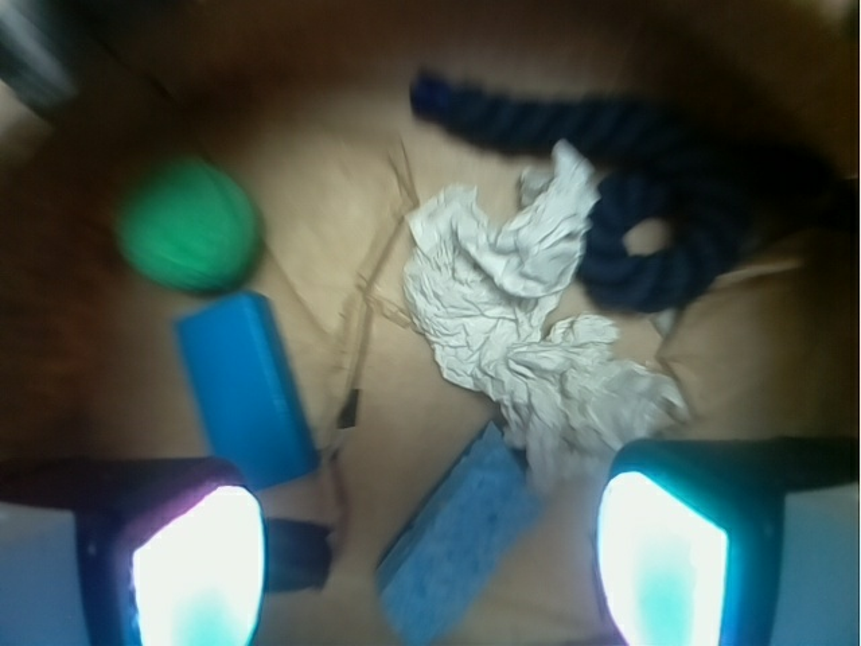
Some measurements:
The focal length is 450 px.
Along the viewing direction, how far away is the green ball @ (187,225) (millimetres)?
125

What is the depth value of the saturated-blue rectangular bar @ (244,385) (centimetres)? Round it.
14

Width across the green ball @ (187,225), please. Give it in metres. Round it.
0.04

